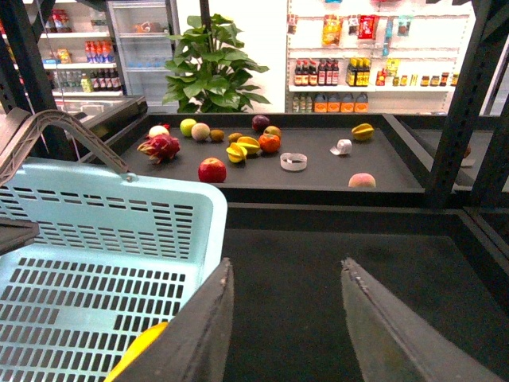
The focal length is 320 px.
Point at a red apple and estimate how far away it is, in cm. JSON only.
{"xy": [211, 169], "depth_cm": 101.9}
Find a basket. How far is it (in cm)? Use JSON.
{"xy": [120, 207], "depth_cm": 42.2}
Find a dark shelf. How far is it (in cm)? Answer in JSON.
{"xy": [318, 171], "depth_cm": 112.2}
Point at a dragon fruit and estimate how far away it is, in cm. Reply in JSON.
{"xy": [158, 147], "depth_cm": 115.2}
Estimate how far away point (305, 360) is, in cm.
53.7
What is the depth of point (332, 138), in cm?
138.3
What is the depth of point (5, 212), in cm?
43.5
